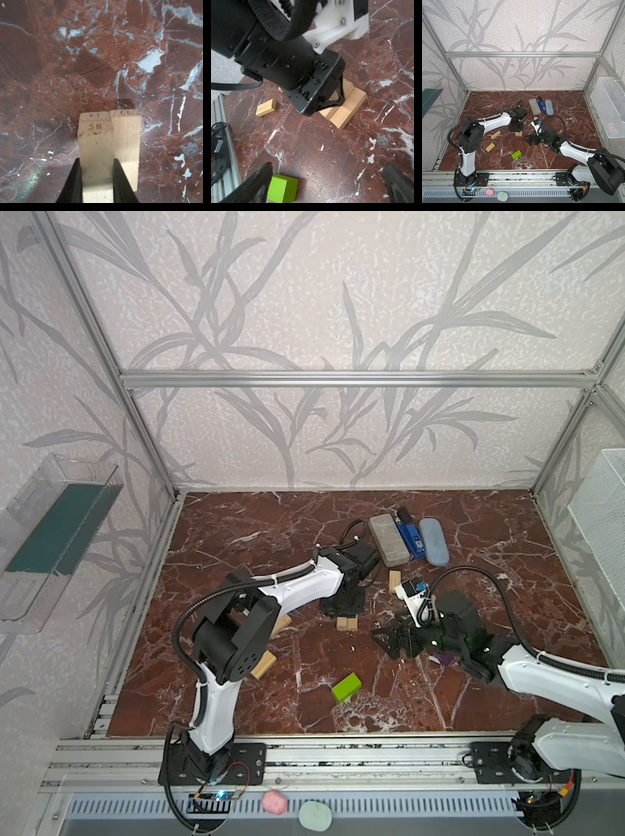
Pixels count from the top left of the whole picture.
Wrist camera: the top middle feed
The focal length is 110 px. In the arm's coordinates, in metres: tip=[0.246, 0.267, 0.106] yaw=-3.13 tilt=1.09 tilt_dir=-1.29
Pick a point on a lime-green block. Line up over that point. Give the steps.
Lime-green block: pixel (283, 188)
Spot straight below the gripper: (355, 172)
Gap right in the picture ~ -0.108 m
Gap up in the picture ~ -0.020 m
Picture right, in the arm's axes = (cos(yaw), sin(yaw)) = (cos(-3.13), sin(-3.13)) = (-1.000, -0.012)
Picture up, in the arm's axes = (-sin(yaw), cos(yaw)) = (0.012, -1.000)
Move = gap right * picture right + gap up * picture up = -0.108 * (-1.000, -0.012) + (-0.020) * (0.012, -1.000) = (0.108, 0.021) m
New position = tip + move = (0.246, 0.267) + (0.108, 0.021) = (0.354, 0.288) m
Distance to move = sqrt(0.108**2 + 0.021**2) = 0.110 m
Already lined up (within 0.02 m)? 0.110 >= 0.02, so no
